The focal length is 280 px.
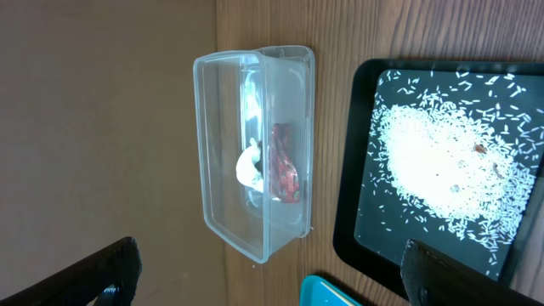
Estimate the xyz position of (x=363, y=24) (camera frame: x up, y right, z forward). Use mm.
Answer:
(161, 119, 347)

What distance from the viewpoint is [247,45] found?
1.710 feet

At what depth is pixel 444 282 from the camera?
7.3 cm

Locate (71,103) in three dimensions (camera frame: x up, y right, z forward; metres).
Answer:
(0.080, -0.326, 0.450)

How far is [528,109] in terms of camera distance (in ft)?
0.802

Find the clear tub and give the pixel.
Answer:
(201, 144)

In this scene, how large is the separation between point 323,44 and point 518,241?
1.055 ft

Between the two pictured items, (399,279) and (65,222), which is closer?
(399,279)

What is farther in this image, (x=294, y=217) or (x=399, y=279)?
(x=294, y=217)

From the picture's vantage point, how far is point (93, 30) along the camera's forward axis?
1.483 feet

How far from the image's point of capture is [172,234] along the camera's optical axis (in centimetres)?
61.9

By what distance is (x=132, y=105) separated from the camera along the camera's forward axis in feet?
1.685

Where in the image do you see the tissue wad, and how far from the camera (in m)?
(248,167), 0.528 m

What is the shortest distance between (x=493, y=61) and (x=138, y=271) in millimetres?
331

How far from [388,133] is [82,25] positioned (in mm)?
496

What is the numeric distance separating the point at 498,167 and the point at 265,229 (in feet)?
0.944

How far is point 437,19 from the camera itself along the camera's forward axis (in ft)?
0.943

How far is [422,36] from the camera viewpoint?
30.1cm

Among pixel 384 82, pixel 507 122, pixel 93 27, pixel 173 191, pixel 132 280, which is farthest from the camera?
pixel 173 191
